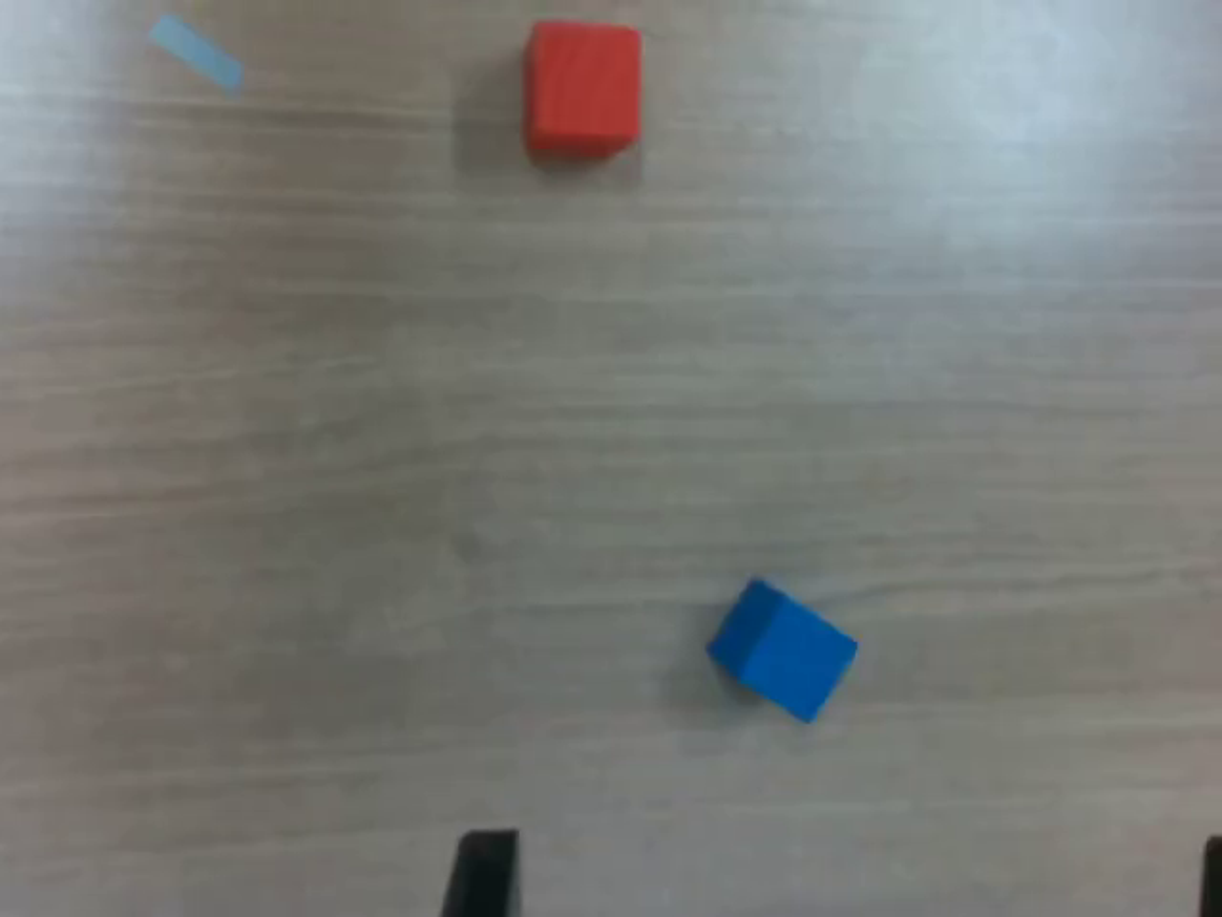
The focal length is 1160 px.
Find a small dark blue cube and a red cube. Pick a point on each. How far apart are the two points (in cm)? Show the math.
Small dark blue cube: pixel (774, 644), depth ≈ 30.4 cm
Red cube: pixel (583, 65), depth ≈ 27.8 cm
Gap across the image ≈ 15.0 cm
Depth gap = 30.4 - 27.8 = 2.6 cm
Total distance = sqrt(gap across the image^2 + depth gap^2) = sqrt(15.0^2 + 2.6^2) = 15.2 cm
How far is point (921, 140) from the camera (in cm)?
32.7
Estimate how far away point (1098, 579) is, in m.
0.35
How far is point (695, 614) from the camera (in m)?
0.33
